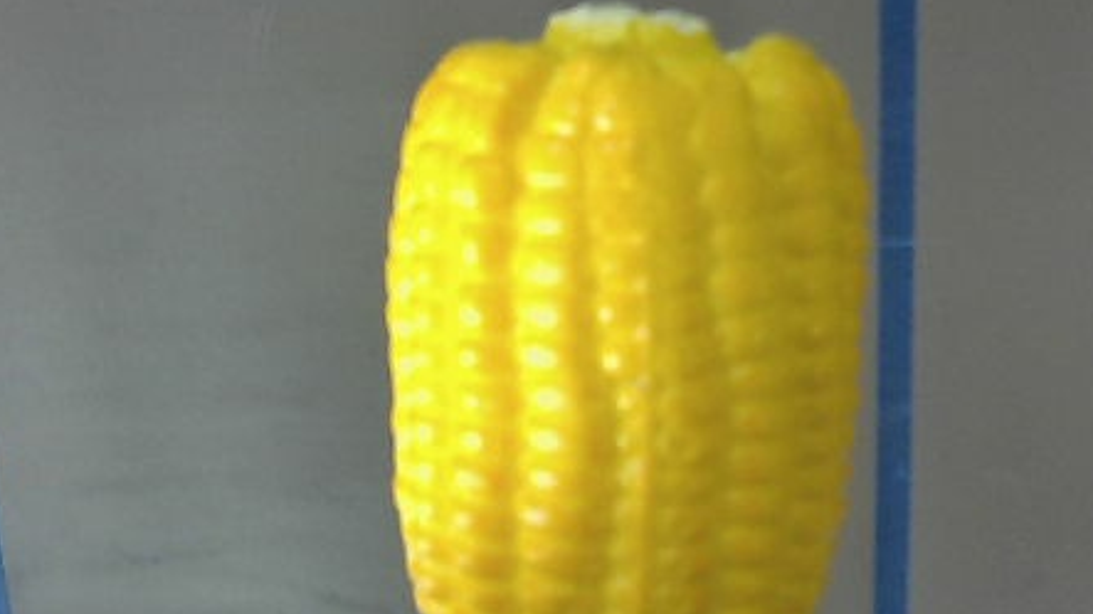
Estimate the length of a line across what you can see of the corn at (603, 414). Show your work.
Real size ≈ 5.0 cm
Endpoints: (393, 414), (852, 414)
Apparent size = 852 - 393 = 459 px
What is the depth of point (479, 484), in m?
0.116
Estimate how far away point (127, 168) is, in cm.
28.1
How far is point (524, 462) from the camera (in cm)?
11.4
